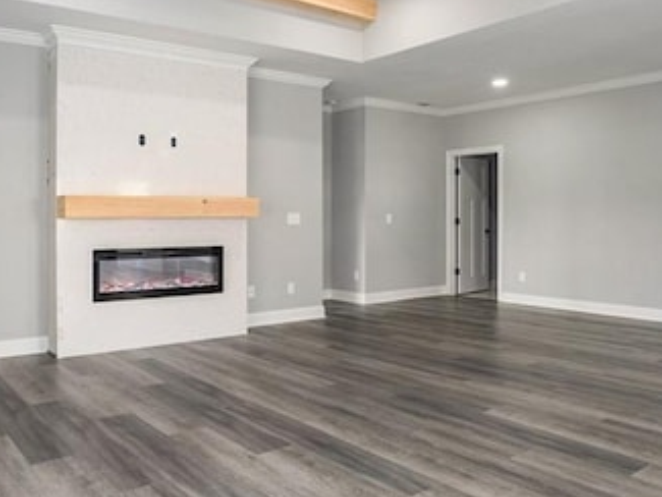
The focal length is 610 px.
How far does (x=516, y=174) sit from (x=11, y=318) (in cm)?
621

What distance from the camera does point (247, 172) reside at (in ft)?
20.6

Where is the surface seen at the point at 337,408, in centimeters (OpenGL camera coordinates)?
(3, -96, -379)

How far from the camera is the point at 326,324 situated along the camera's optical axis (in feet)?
21.7

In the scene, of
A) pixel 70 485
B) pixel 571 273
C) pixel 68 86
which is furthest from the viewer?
pixel 571 273

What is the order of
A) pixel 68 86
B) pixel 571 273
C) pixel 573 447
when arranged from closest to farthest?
pixel 573 447
pixel 68 86
pixel 571 273

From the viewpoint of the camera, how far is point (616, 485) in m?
2.77

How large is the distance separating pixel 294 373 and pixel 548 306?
4.44 m

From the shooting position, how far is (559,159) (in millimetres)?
7742

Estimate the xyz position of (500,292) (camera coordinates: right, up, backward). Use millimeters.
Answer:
(2256, -565, -8421)

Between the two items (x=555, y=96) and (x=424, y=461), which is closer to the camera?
(x=424, y=461)

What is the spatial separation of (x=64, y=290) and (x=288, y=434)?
2.62 m

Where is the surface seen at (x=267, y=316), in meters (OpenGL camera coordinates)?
(-0.69, -0.72, -6.64)

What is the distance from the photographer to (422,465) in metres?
2.95

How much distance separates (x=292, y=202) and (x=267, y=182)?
1.29ft

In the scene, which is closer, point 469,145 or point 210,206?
point 210,206

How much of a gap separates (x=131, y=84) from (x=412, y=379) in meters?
3.42

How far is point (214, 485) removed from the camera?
2.70 m

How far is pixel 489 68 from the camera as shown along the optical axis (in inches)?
252

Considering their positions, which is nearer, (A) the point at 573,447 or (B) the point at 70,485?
(B) the point at 70,485

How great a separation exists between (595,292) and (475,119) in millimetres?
2840

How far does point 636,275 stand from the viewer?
23.3 ft

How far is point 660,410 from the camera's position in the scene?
3.84 metres
